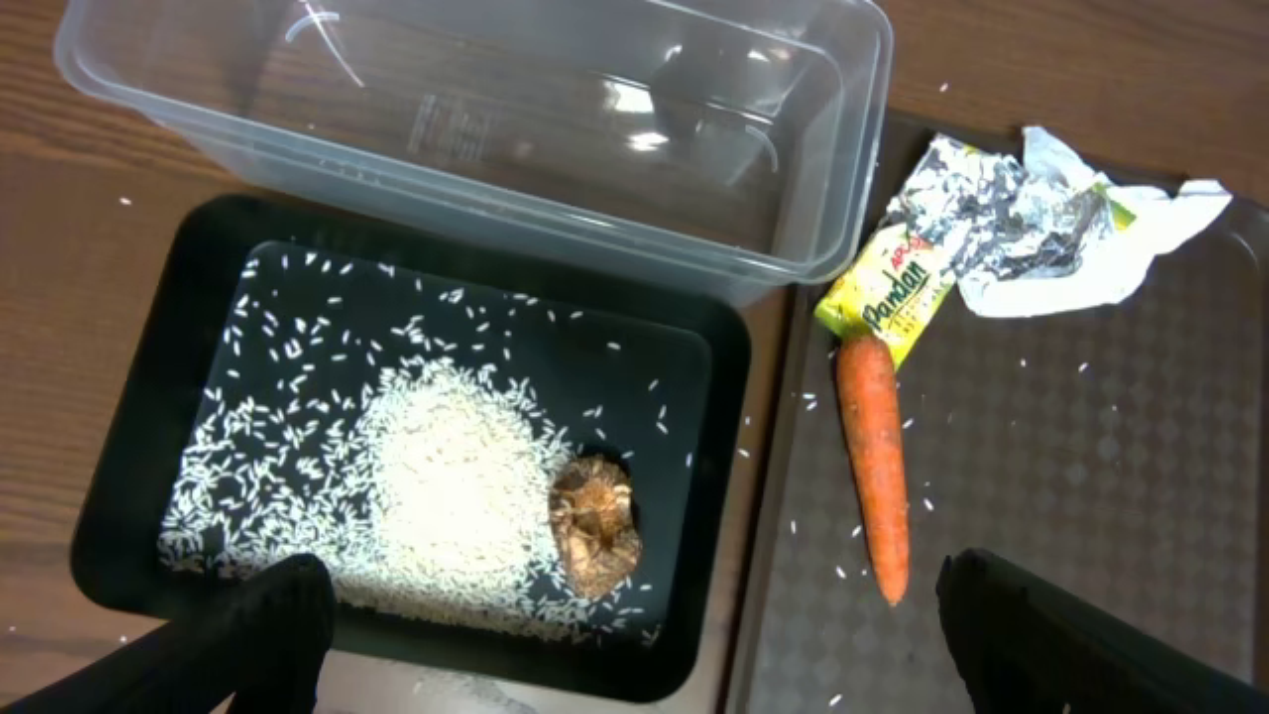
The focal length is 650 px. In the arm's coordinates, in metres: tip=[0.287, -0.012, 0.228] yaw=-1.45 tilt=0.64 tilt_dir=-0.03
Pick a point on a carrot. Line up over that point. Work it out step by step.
Carrot: at (865, 365)
Spot straight below the gripper: (586, 505)
Error right in the picture ≈ 0.137 m
Error up in the picture ≈ 0.069 m
Picture right, in the arm's axes = (cos(yaw), sin(yaw)) = (cos(-1.45), sin(-1.45)) = (0.121, -0.993)
Picture up, in the arm's axes = (-sin(yaw), cos(yaw)) = (0.993, 0.121)
Move = error right · picture right + error up · picture up = 0.137 · (0.121, -0.993) + 0.069 · (0.993, 0.121) = (0.085, -0.128) m
New position = tip + move = (0.287, -0.012) + (0.085, -0.128) = (0.372, -0.140) m
Length of the move = √(0.085² + (-0.128)²) = 0.154 m
Lined up before moving (within 0.02 m)? 0.154 ≥ 0.02, so no
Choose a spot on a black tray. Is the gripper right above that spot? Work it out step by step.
Black tray: at (681, 334)
Spot straight below the gripper: (586, 505)
Error right in the picture ≈ 0.049 m
Error up in the picture ≈ 0.089 m
Picture right, in the arm's axes = (cos(yaw), sin(yaw)) = (cos(-1.45), sin(-1.45)) = (0.121, -0.993)
Picture up, in the arm's axes = (-sin(yaw), cos(yaw)) = (0.993, 0.121)
Move = error right · picture right + error up · picture up = 0.049 · (0.121, -0.993) + 0.089 · (0.993, 0.121) = (0.094, -0.038) m
New position = tip + move = (0.287, -0.012) + (0.094, -0.038) = (0.381, -0.050) m
Length of the move = √(0.094² + (-0.038)²) = 0.101 m
Lined up (within 0.02 m)? 0.101 ≥ 0.02, so no
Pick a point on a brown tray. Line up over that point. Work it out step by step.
Brown tray: at (1085, 469)
Spot straight below the gripper: (586, 505)
Error right in the picture ≈ 0.274 m
Error up in the picture ≈ 0.018 m
Picture right, in the arm's axes = (cos(yaw), sin(yaw)) = (cos(-1.45), sin(-1.45)) = (0.121, -0.993)
Picture up, in the arm's axes = (-sin(yaw), cos(yaw)) = (0.993, 0.121)
Move = error right · picture right + error up · picture up = 0.274 · (0.121, -0.993) + 0.018 · (0.993, 0.121) = (0.051, -0.270) m
New position = tip + move = (0.287, -0.012) + (0.051, -0.270) = (0.338, -0.282) m
Length of the move = √(0.051² + (-0.270)²) = 0.275 m
Lined up before moving (within 0.02 m)? 0.275 ≥ 0.02, so no
